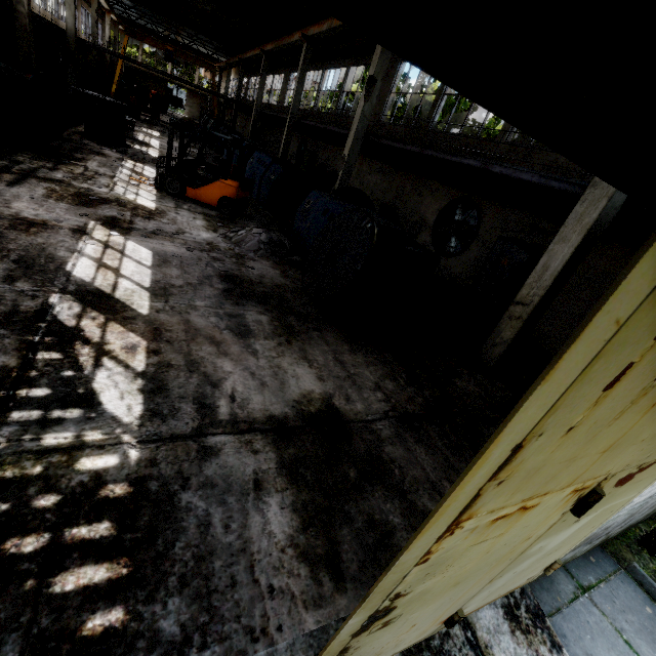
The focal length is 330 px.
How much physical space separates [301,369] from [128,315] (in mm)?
2717

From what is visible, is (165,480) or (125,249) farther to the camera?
(125,249)

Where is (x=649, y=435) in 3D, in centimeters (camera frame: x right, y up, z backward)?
(148, -49, -151)

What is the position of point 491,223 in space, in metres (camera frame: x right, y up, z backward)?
(5.40, 3.44, -10.84)

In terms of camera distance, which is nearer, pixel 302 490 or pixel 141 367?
pixel 302 490

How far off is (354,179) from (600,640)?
1909cm

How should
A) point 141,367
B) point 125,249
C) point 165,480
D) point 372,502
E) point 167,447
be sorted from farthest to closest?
point 125,249
point 141,367
point 372,502
point 167,447
point 165,480

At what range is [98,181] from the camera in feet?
32.4

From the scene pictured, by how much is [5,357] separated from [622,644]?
7.35 m

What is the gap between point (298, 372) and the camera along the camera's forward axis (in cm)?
505

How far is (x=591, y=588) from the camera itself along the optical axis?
3957mm

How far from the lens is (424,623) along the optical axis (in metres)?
2.14

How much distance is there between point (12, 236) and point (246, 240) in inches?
187

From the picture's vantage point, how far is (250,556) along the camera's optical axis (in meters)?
2.72

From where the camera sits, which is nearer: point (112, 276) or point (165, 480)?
point (165, 480)

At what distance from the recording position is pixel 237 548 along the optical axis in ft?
8.96

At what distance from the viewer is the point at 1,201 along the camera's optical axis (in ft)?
22.1

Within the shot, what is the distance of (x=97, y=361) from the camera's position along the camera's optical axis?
3.96 metres

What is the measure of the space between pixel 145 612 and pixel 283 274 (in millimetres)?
6936

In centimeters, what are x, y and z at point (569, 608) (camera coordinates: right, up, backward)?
(269, -312, -366)

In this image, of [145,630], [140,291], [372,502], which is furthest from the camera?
[140,291]

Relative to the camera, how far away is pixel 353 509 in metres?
3.38

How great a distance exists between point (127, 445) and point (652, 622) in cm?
622
